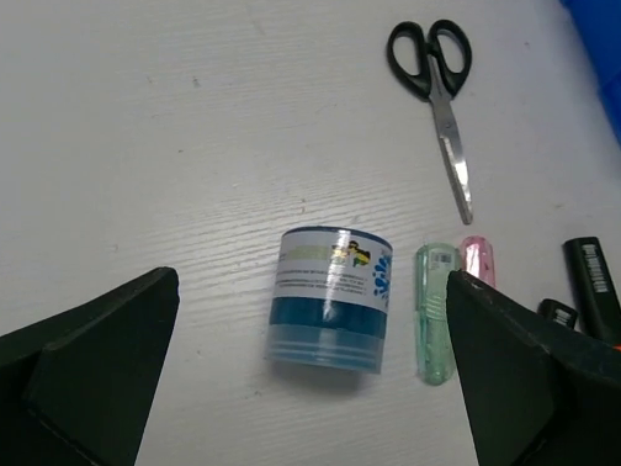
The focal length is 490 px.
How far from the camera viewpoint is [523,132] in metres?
0.346

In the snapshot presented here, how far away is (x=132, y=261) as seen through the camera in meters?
0.299

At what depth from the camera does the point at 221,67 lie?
0.338 meters

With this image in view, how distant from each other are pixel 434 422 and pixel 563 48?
29.8cm

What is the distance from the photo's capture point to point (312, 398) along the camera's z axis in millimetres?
286

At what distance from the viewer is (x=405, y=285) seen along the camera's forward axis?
30.9cm

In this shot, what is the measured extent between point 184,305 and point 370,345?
11.9 cm

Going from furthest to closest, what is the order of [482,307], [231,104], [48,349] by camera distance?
[231,104] > [482,307] > [48,349]

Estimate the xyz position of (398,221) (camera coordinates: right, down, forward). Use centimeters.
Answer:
(5.9, -0.8, 32.0)

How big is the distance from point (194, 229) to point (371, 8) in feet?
0.702

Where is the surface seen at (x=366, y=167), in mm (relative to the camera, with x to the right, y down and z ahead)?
(38, -45, 328)

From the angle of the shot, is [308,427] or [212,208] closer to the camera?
[308,427]

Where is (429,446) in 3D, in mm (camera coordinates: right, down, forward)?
(71, 127, 285)

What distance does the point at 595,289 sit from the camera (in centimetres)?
30.6

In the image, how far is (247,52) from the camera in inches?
13.52

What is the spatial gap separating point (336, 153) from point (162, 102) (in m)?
0.123

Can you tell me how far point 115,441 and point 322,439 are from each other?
0.191 metres

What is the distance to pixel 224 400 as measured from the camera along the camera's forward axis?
0.927 feet

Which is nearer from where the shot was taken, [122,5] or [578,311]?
[578,311]

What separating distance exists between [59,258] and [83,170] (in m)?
0.057

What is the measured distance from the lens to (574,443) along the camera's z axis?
7.1 centimetres

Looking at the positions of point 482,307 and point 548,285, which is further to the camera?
point 548,285

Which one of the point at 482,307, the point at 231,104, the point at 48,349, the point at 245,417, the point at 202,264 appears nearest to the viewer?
the point at 48,349
